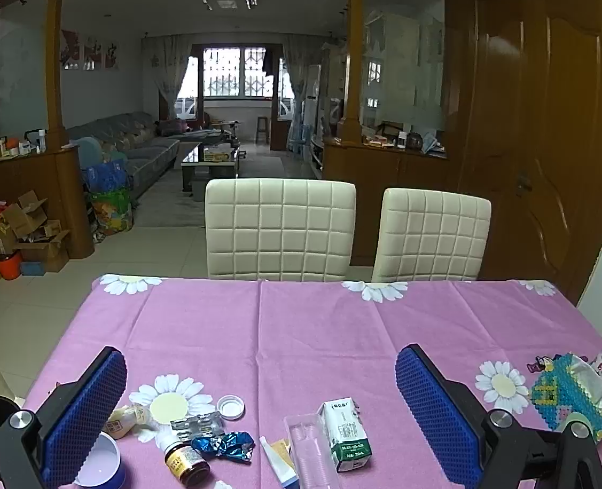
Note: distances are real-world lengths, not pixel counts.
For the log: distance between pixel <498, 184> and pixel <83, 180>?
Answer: Around 2.99 metres
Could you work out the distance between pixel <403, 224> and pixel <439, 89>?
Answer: Around 1.82 metres
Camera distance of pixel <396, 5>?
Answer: Around 2.11 metres
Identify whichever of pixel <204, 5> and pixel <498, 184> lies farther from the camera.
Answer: Pixel <204, 5>
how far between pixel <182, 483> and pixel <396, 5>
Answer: Around 3.06 metres
